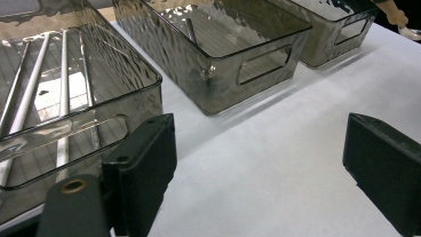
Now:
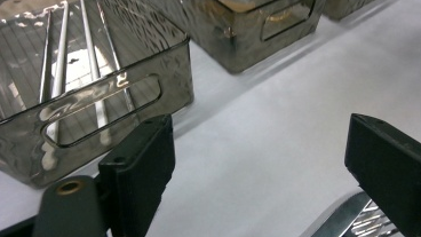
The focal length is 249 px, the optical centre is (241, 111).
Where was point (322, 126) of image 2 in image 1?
[294, 173]
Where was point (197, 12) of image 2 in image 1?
[176, 53]
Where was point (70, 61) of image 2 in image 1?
[39, 92]
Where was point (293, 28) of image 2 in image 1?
[270, 73]
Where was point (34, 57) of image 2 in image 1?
[2, 86]
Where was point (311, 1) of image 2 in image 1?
[288, 50]
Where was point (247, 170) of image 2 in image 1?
[213, 219]
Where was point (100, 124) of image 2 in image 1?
[59, 163]
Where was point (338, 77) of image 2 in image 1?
[312, 123]
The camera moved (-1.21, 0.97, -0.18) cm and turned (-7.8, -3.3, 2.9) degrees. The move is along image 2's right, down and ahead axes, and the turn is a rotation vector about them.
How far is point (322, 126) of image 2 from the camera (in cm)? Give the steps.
Match in image 1: (294, 173)
Lens distortion: small
Corrected for the turn = (294, 173) rotated by (7.8, 3.3, -2.9) degrees = (310, 136)
Parallax in x = 310 - 322 = -12 px
Pixels from centre = 310 - 241 = 69 px
Depth = (focal length * move right - pixels from centre * move ahead) / parallax = (249 * (-1.21) - 69 * (-0.18)) / (-12) = (-301.29 - (-12.42)) / (-12) = -288.87 / (-12) = 24.1 cm
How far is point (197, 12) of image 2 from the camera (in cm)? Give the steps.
Match in image 1: (176, 53)
Lens distortion: small
Corrected for the turn = (176, 53) rotated by (7.8, 3.3, -2.9) degrees = (185, 20)
Parallax in x = 185 - 197 = -12 px
Pixels from centre = 185 - 241 = -56 px
Depth = (focal length * move right - pixels from centre * move ahead) / parallax = (249 * (-1.21) - (-56) * (-0.18)) / (-12) = (-301.29 - 10.08) / (-12) = -311.37 / (-12) = 25.9 cm
